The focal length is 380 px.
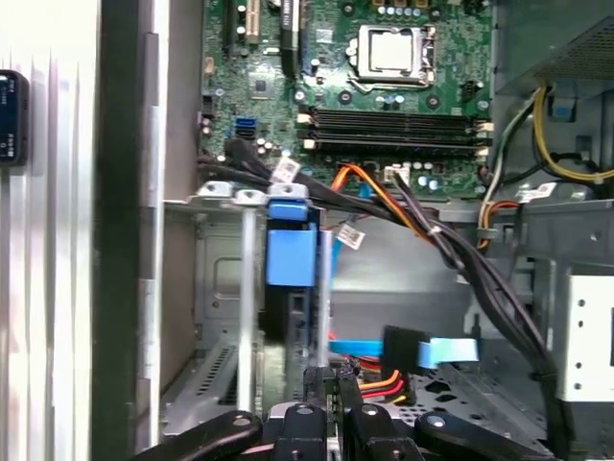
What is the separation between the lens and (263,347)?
7.27 inches

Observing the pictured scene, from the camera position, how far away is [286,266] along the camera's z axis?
179 mm

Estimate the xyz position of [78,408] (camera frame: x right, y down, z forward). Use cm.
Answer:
(-20.5, 15.6, 33.6)

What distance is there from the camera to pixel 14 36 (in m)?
0.327

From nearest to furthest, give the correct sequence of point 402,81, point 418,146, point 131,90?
point 131,90 → point 418,146 → point 402,81

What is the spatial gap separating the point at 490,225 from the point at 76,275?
0.356 m

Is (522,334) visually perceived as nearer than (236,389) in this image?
Yes

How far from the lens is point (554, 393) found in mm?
205

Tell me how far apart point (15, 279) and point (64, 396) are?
0.113 m

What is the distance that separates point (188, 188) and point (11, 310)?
0.676ft

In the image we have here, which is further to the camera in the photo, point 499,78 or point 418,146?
point 499,78

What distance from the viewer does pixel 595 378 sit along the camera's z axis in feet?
0.592

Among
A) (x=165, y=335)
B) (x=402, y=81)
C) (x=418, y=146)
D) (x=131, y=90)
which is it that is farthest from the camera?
(x=402, y=81)

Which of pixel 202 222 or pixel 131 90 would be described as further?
pixel 202 222

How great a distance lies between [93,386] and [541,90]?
1.228 ft

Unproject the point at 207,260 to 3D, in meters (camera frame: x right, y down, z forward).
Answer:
(-0.087, 0.023, 0.331)

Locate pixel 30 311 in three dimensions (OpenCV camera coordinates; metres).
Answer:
(-0.246, 0.068, 0.333)

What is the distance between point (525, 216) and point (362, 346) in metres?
0.153

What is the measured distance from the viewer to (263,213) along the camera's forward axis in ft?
0.610

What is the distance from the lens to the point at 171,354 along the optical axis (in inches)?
9.74

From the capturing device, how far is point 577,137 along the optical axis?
337 mm

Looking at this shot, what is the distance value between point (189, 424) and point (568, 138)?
37.6 cm

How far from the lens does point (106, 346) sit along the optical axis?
0.525 feet
